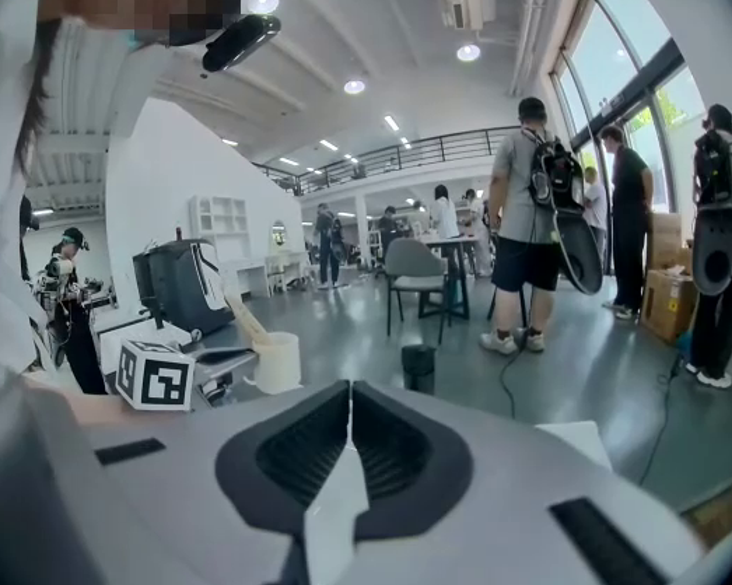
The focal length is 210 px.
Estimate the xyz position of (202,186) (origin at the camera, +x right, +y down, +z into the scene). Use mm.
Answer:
(-2659, -1693, 2650)

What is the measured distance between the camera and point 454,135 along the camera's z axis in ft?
15.89

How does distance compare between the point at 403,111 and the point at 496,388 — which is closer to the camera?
the point at 496,388

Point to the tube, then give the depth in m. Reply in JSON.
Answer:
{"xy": [272, 354], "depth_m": 0.333}

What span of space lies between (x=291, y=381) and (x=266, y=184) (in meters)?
4.88

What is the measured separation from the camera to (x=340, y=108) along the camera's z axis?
559.2 cm

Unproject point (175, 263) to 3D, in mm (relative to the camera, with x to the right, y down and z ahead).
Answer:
(-1833, -252, 1598)

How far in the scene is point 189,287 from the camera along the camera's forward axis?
5.726 ft

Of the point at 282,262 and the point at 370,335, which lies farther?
the point at 282,262

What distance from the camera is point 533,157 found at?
3.026 ft

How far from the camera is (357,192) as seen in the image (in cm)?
599.4

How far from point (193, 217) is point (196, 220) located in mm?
81

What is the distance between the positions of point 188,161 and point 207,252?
196.6cm

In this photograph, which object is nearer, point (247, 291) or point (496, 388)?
point (496, 388)

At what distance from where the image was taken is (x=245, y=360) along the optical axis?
0.969ft

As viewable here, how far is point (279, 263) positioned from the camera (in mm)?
4078

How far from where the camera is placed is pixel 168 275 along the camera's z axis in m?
1.60

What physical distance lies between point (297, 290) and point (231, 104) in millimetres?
6296
